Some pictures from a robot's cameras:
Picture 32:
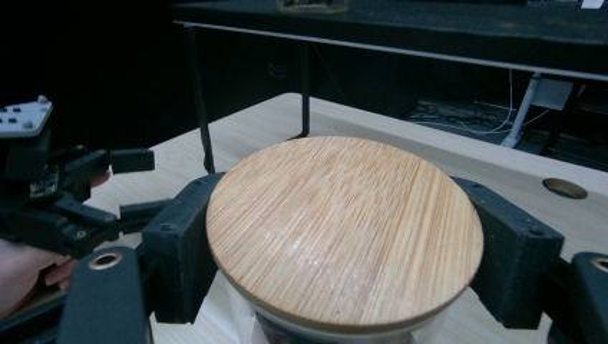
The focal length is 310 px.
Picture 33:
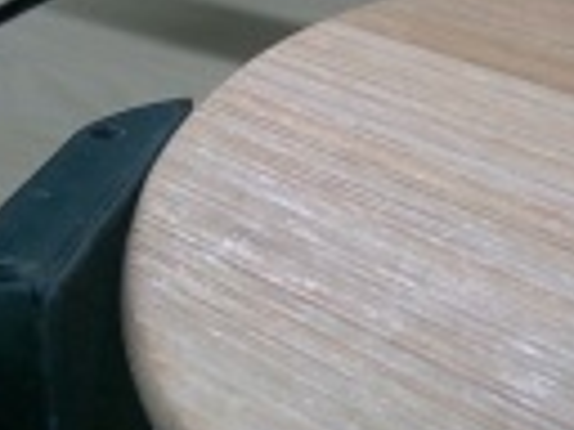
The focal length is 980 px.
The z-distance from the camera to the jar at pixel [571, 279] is 60 millimetres.
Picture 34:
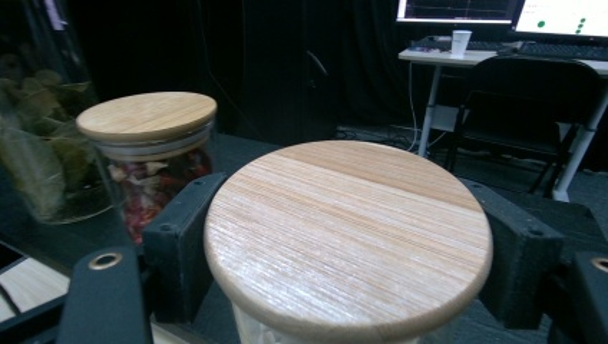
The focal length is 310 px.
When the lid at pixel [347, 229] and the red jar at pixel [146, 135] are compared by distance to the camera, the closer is the lid.
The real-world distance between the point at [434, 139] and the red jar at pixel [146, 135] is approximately 2088 millimetres.
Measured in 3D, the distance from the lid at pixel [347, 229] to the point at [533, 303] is 45 millimetres.
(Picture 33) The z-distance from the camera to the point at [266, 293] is 64 millimetres.
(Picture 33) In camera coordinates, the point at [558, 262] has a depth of 61 millimetres.
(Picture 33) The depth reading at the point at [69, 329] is 70 millimetres.
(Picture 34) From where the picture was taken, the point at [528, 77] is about 1193 millimetres away.
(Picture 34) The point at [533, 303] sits 67 millimetres from the camera.
